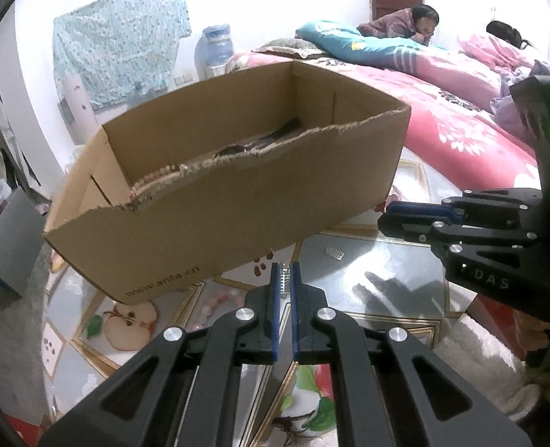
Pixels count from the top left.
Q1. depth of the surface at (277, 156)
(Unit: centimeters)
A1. The camera is 13.3 cm from the surface at (277, 156).

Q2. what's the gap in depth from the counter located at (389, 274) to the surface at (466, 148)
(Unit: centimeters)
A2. Approximately 6.3 cm.

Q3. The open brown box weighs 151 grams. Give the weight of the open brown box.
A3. 151 grams

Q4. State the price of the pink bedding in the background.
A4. can't tell from the photo

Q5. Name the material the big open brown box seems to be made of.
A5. cardboard

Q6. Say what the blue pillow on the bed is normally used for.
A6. resting the head on

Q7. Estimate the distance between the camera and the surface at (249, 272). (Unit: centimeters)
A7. Roughly 19.9 cm from the viewpoint.

